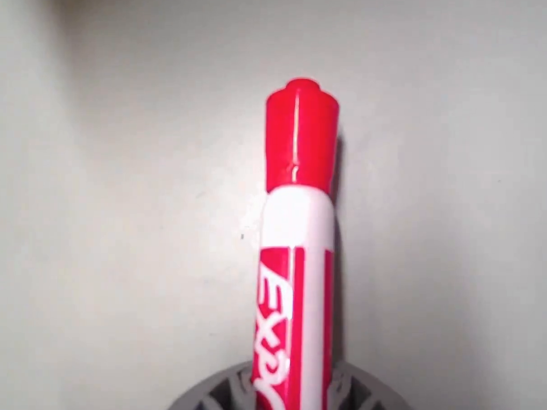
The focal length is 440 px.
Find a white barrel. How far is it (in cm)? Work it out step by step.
Position in the image: (313, 361)
Edge pixels: (253, 346), (333, 351)
Span in the image = √((333 - 253)² + (351 - 346)²) = 80 px
Real span ≈ 1.8 cm
Distance = focal length × real span / span in the image = 440 × 1.8 / 80 = 9.9 cm
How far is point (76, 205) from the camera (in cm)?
12.7
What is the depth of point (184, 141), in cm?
12.4
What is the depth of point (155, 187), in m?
0.125
